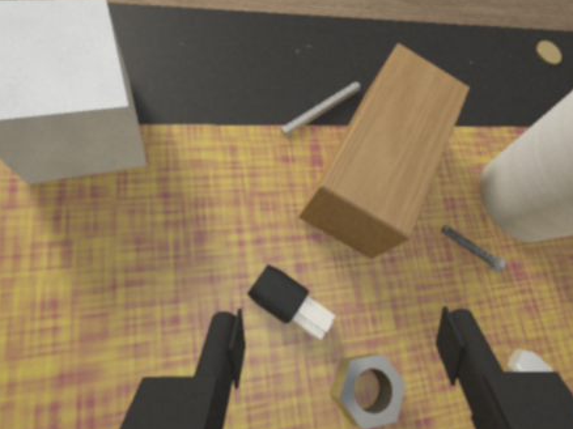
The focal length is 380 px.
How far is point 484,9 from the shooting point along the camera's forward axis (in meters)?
1.365

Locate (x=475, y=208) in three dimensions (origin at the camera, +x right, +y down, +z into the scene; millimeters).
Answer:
(106, -3, 206)

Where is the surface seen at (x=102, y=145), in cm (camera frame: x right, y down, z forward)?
(-7.1, -2.6, 15.3)

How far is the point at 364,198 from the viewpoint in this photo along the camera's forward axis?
0.149m

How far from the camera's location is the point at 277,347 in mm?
163

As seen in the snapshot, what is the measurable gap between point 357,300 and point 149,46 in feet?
0.537

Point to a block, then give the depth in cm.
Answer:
(387, 156), 15.8 cm

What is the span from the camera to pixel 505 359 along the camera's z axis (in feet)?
0.594

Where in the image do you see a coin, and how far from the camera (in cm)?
(548, 52), 26.1 cm

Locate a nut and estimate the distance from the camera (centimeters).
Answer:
[383, 399], 15.7 centimeters

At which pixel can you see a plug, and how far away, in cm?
(289,302), 15.7 cm

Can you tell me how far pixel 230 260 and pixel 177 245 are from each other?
2.4 centimetres

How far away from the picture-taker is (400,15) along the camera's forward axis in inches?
49.75

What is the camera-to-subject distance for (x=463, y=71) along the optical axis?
0.240 metres

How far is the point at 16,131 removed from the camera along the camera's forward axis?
0.132 meters

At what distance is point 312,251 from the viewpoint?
18.0 centimetres

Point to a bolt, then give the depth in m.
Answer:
(474,249), 0.191 m
